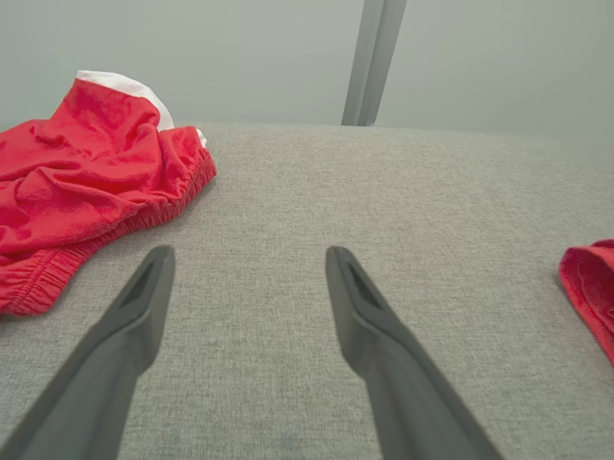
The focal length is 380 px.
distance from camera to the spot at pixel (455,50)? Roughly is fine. Roughly 71 cm from the viewpoint.
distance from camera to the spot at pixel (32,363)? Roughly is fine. Roughly 16 cm from the viewpoint.
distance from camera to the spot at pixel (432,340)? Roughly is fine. Roughly 20 cm from the viewpoint.
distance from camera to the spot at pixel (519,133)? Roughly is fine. Roughly 83 cm from the viewpoint.
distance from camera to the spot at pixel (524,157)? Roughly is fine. Roughly 40 cm from the viewpoint.
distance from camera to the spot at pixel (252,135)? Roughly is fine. Roughly 38 cm from the viewpoint.
